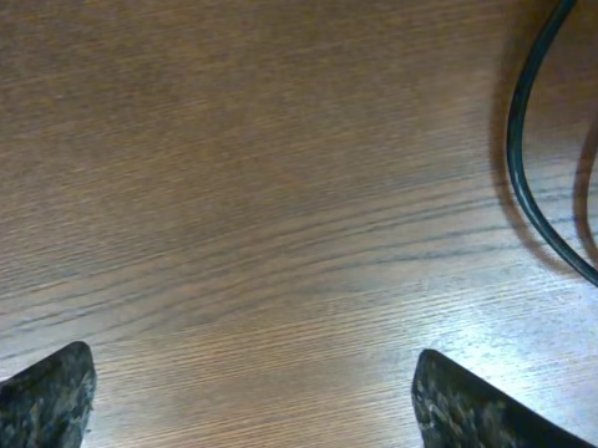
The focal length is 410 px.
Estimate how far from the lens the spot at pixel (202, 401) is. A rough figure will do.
That's 19cm.

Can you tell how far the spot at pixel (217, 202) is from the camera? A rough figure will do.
Around 17cm.

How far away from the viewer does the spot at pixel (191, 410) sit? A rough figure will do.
Its depth is about 20cm.

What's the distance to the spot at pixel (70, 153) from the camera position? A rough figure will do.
Its depth is about 16cm.

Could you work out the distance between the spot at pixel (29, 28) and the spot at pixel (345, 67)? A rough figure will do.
It's about 12cm.

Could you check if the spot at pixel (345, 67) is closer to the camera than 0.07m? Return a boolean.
false

